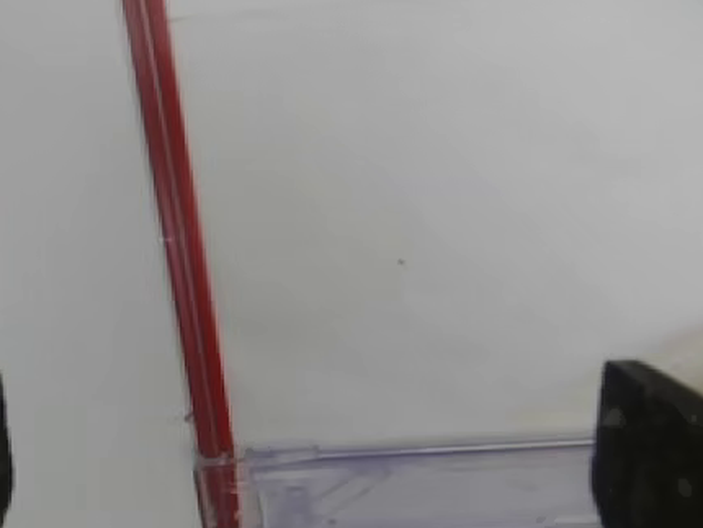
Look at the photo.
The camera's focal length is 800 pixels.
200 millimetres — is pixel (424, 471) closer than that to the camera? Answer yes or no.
no

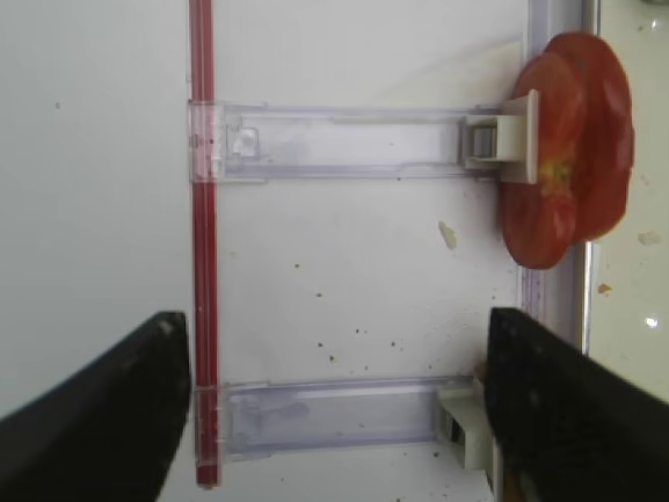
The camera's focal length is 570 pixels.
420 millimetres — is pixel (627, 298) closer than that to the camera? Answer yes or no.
yes

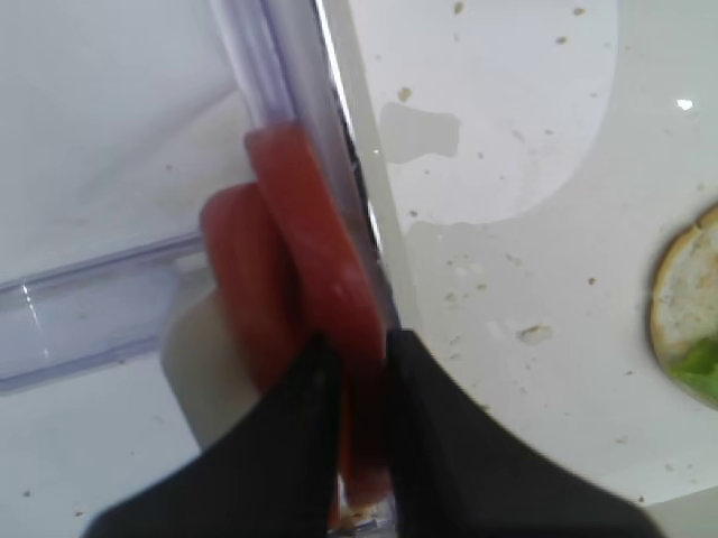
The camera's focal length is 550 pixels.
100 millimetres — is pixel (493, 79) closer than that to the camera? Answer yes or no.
no

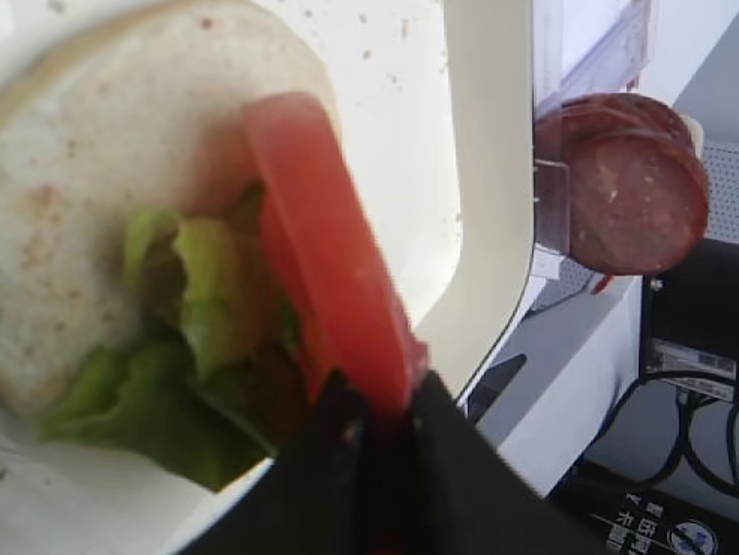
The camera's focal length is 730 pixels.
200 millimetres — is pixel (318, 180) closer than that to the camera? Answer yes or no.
yes

